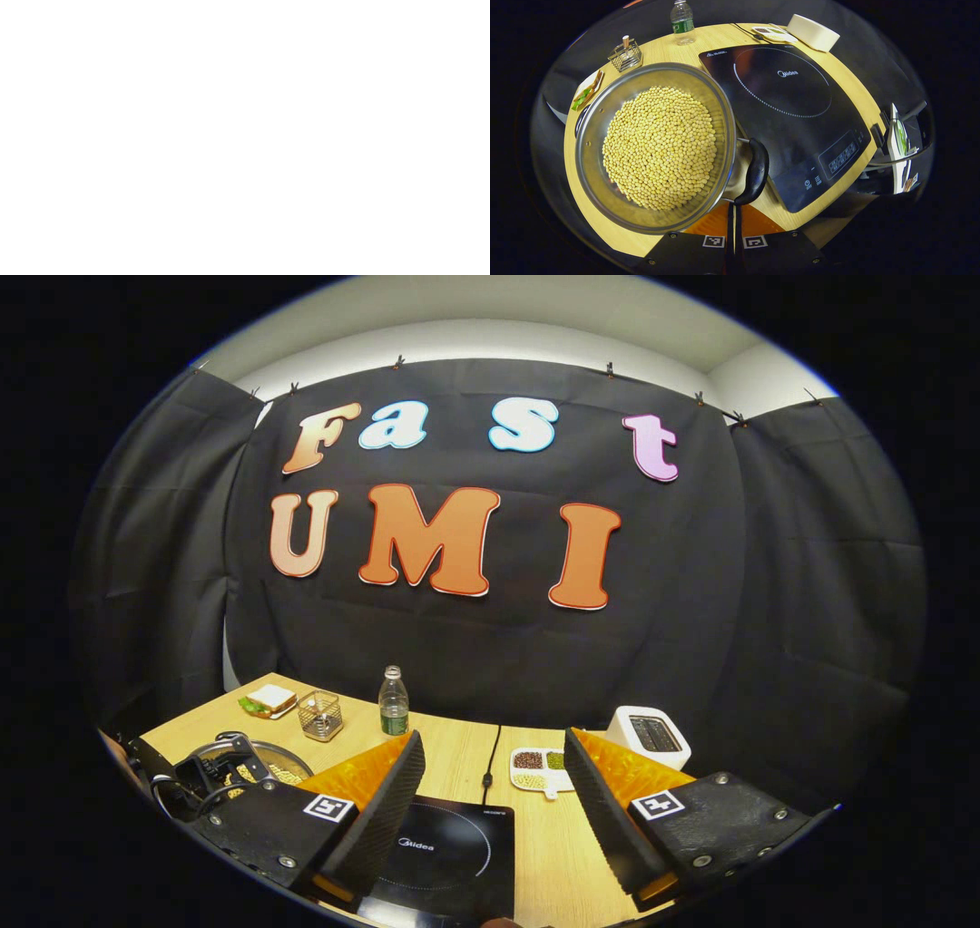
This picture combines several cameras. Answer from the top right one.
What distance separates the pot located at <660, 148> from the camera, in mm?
183
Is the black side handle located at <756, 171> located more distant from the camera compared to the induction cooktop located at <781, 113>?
no
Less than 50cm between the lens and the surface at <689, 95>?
yes
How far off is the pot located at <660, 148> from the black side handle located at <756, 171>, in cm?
14.9
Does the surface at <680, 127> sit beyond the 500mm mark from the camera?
no
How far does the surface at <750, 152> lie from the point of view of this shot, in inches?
7.9
